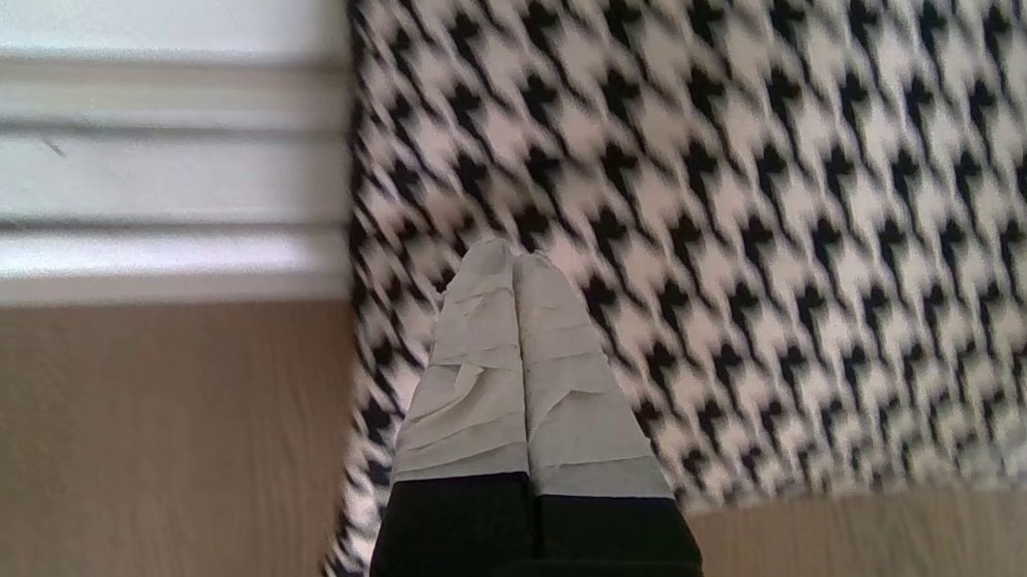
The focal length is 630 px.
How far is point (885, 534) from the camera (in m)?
0.443
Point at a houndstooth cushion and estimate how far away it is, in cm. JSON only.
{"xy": [746, 179], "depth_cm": 18.9}
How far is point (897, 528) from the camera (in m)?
0.445
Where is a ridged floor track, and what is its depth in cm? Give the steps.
Position in the image: (118, 179)
Endpoints: (122, 60), (127, 300)
Apparent span = √((127 - 122)² + (300 - 60)²) = 240 px
Physical span ≈ 10.2 cm
Depth = focal length × physical span / apparent span = 630 × 10.2 / 240 = 26.8 cm
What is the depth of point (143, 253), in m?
0.273
